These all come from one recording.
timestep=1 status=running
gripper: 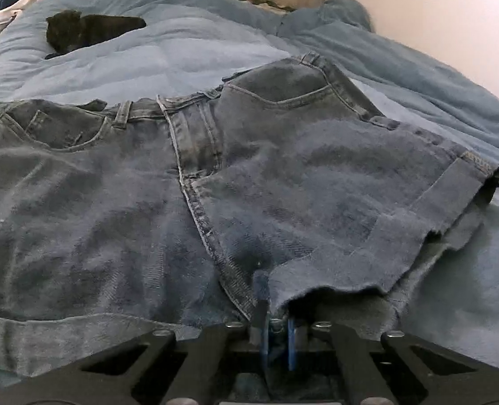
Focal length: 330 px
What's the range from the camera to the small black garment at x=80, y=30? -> about 0.853 metres
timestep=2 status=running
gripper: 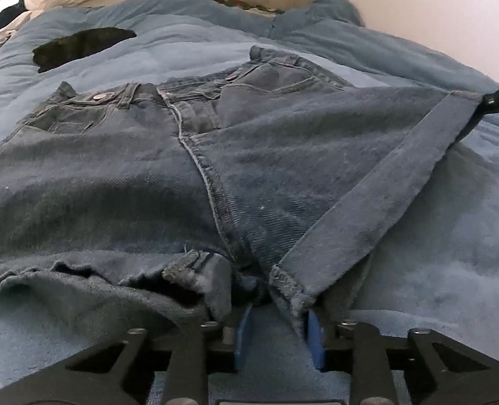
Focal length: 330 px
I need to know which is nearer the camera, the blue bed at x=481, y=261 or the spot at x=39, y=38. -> the blue bed at x=481, y=261
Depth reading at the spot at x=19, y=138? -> about 0.266 metres
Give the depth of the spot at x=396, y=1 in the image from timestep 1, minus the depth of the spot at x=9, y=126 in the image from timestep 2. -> 0.779 metres
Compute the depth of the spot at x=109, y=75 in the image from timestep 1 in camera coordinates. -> about 0.527 metres
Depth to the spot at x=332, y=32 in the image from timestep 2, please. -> about 1.162 metres
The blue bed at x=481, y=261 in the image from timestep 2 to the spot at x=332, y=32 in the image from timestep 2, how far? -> about 1.232 metres
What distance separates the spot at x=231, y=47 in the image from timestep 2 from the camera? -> about 0.615 metres
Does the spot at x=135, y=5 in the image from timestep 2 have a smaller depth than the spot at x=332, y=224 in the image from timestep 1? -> no
